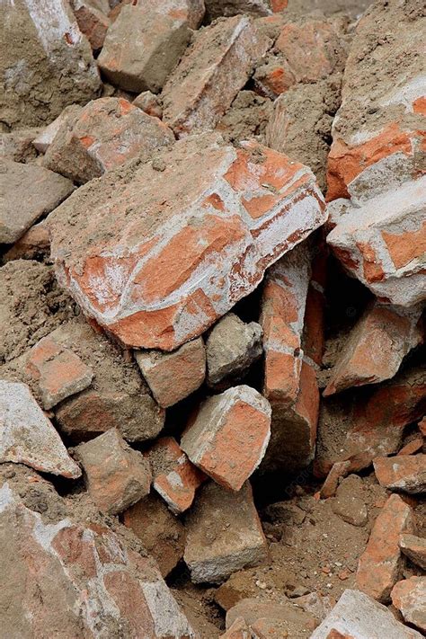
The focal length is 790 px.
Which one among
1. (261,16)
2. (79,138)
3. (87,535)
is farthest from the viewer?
(261,16)

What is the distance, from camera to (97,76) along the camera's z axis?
4566mm

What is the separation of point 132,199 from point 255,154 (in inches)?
22.4

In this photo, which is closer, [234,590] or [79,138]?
[234,590]

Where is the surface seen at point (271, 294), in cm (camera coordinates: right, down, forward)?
(26, -11, 347)

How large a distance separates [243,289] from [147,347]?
1.50ft

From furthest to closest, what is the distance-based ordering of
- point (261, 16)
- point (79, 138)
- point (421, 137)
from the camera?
point (261, 16) > point (79, 138) > point (421, 137)

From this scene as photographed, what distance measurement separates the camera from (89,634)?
2.50 m

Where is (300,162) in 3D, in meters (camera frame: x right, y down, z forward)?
(0.42, -0.75, 3.76)

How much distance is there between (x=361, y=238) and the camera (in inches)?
128

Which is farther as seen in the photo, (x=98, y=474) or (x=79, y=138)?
(x=79, y=138)

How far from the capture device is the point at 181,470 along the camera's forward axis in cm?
326

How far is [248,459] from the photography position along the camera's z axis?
309 centimetres

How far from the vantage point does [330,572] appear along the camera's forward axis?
10.8 feet

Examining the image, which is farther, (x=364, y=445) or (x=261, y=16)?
(x=261, y=16)

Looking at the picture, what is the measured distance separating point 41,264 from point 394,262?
1721mm

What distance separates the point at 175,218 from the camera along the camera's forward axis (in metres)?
3.15

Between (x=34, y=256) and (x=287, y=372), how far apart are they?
1543mm

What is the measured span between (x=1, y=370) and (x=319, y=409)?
151 cm

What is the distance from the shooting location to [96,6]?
16.4ft

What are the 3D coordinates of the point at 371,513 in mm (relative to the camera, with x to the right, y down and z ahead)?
(704, 862, 3504)

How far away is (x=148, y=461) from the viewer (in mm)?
3277

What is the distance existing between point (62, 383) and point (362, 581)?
1403 millimetres
